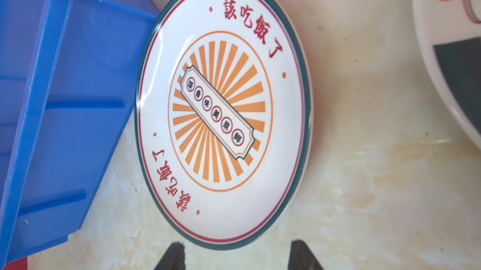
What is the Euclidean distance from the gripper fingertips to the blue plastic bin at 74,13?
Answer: Approximately 0.177 m.
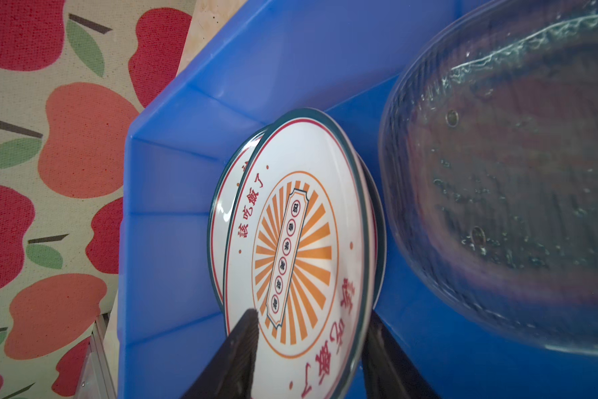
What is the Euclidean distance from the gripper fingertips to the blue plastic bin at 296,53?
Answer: Approximately 0.132 m.
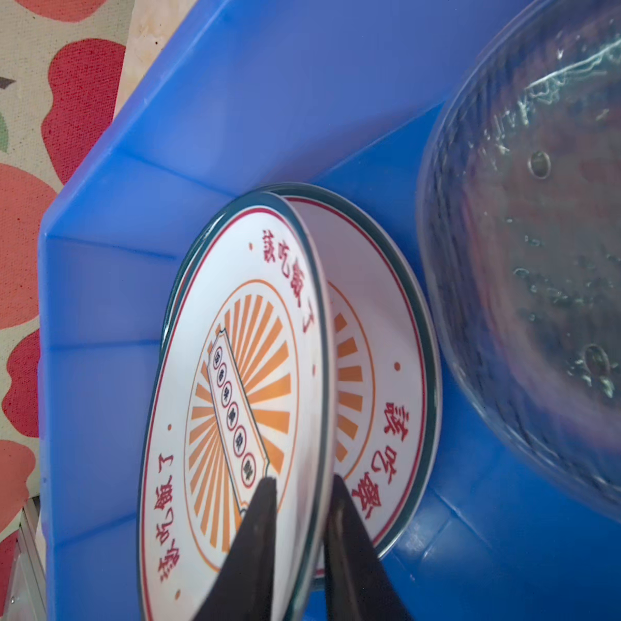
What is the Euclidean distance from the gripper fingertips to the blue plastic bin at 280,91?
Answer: Approximately 0.128 m.
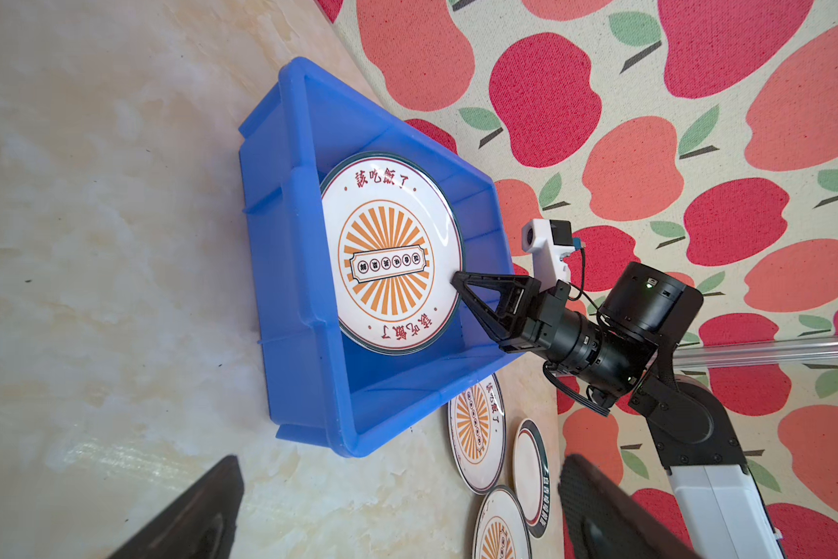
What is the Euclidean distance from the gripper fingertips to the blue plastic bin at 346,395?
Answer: Approximately 0.103 m.
